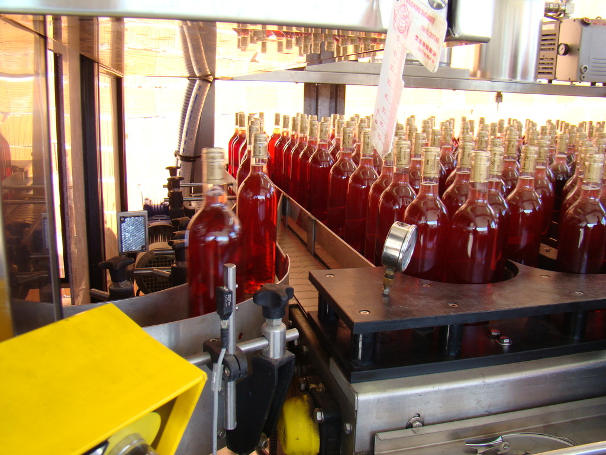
- Determine whether the black knob near 273,300 is wider than 0.09 meters. Reply YES or NO.
- NO
- How long does the metal pipe near 230,346 measure from end to end?
- approximately 0.26 meters
- Between the glass wine bottle near 212,240 and the metal pipe near 230,346, how far is it?
- approximately 0.28 meters
- What is the true length of the glass wine bottle near 212,240, not its size in pixels?
- approximately 0.31 meters
- Who is nearer to the camera, the metal pipe near 230,346 or the glass wine bottle near 212,240?
- the metal pipe
